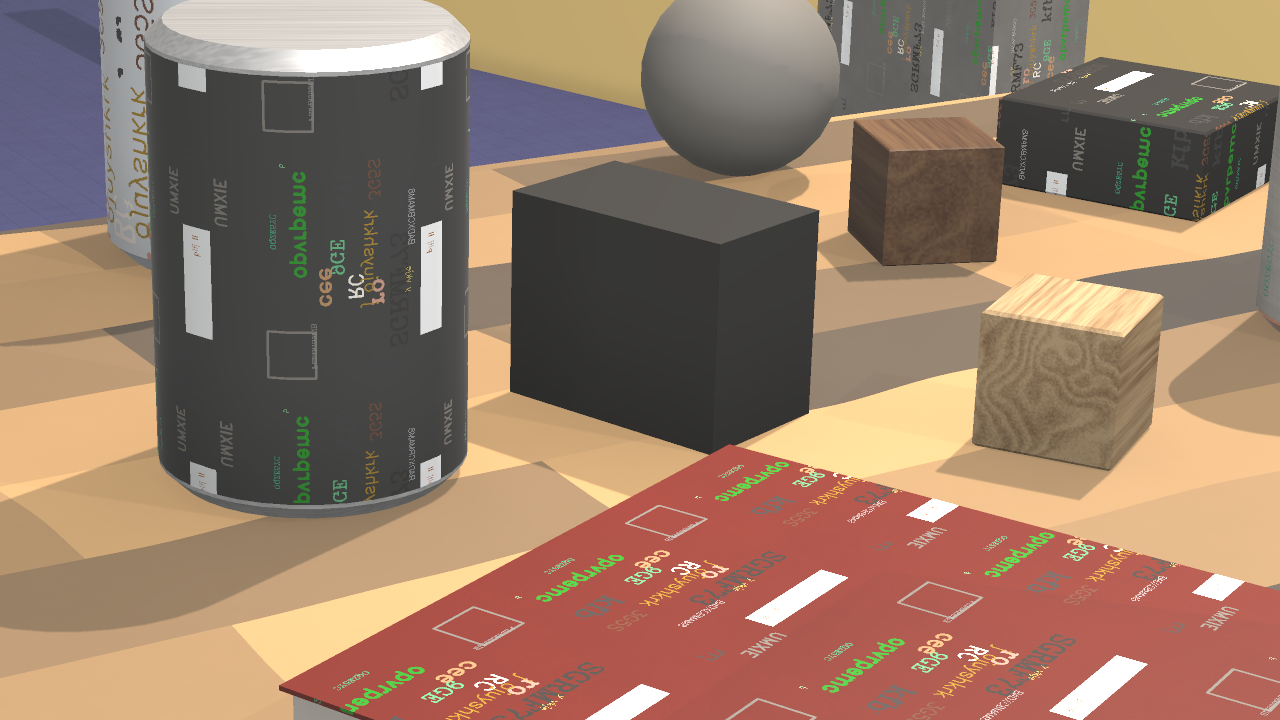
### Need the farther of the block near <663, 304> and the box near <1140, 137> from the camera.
the box

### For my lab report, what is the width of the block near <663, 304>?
approximately 78 mm

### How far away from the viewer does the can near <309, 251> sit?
approximately 592 mm

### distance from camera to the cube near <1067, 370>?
approximately 656 mm

